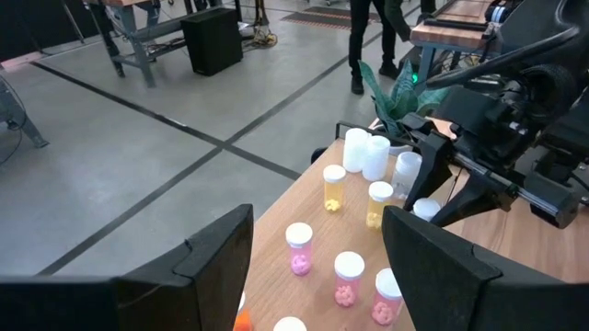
Quick one: depth of the spot at (x=171, y=193)? I need it in m. 1.905
what depth is the spot at (x=561, y=259) at
I need it in m. 0.487
Is the spot at (x=573, y=74) more in the foreground than the spot at (x=255, y=66)? Reply YES or NO. YES.
